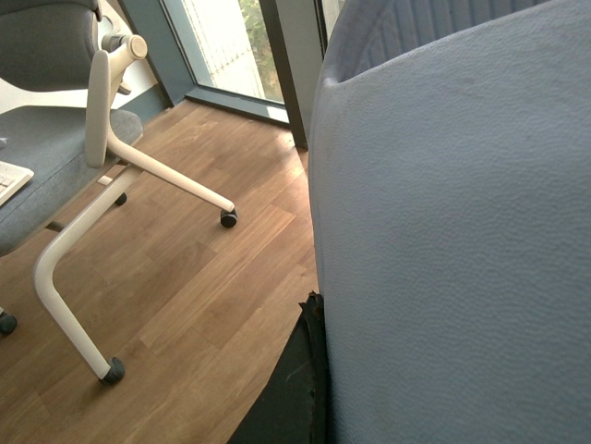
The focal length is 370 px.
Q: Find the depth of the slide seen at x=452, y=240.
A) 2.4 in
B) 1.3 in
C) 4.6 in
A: A
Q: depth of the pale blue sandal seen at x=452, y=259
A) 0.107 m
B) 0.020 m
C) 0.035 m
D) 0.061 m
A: D
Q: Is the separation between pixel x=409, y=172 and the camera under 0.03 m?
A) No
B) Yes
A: A
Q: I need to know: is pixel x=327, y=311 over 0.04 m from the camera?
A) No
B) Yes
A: B
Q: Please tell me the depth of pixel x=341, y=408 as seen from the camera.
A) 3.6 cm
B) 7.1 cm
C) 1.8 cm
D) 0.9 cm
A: B
